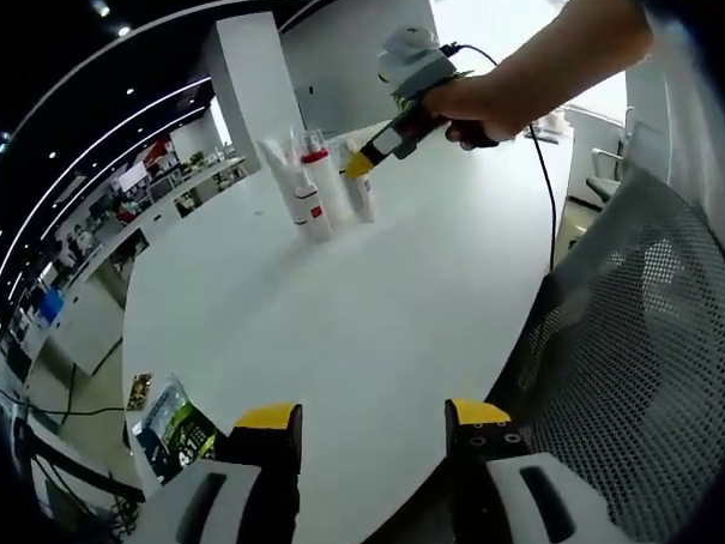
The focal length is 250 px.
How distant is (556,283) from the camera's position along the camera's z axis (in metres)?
0.215

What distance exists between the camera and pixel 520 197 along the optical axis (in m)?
0.382

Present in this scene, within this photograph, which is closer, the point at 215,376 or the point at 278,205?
the point at 215,376

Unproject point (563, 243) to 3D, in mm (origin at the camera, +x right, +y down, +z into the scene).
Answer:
(1456, -233, 1408)

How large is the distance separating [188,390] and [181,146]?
21.003 feet

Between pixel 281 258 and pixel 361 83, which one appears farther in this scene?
pixel 361 83

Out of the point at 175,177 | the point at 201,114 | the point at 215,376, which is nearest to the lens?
the point at 215,376

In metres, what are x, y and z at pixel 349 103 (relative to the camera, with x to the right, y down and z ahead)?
(-0.177, -2.109, 2.662)

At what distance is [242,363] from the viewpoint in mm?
241

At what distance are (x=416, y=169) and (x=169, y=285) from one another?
24.41 inches

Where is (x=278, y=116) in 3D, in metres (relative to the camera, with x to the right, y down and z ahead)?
(-0.932, -1.731, 2.321)

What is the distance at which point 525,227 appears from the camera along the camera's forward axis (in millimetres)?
311

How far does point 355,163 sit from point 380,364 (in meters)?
0.218

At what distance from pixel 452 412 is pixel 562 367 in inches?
5.14

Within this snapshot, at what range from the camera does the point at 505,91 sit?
153 millimetres

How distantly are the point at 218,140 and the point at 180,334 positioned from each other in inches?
247.74

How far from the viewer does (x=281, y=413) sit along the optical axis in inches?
3.54

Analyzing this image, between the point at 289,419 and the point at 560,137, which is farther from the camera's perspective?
the point at 560,137

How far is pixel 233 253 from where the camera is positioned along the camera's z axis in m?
0.444

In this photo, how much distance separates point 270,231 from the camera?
468 millimetres

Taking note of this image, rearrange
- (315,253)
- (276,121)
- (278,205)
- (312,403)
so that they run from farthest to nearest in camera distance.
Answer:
(276,121), (278,205), (315,253), (312,403)

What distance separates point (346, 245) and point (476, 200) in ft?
0.772

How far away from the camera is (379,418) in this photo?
0.172m
